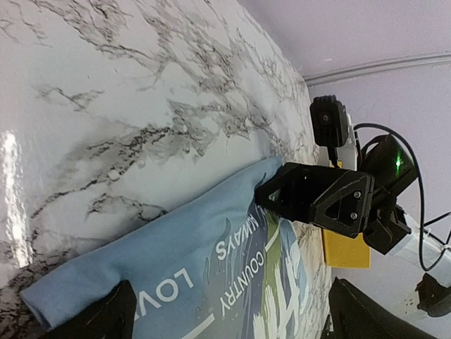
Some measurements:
(1) Given the gripper's current pointing direction, how far ahead of the fingertips is the blue cloth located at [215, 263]? Report lengths in centimeters.
Solution: 4.4 centimetres
(2) In image terms, is the blue cloth left of the end effector?
Solution: yes
